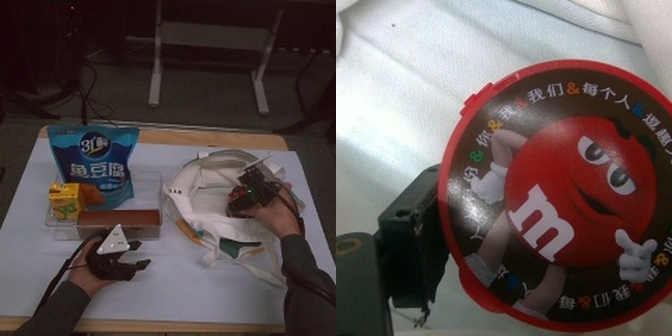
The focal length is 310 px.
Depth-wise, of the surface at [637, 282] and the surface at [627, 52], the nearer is the surface at [637, 282].
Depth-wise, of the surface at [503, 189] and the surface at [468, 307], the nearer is the surface at [503, 189].
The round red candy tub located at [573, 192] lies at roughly three inches from the camera.
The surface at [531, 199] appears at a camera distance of three inches.
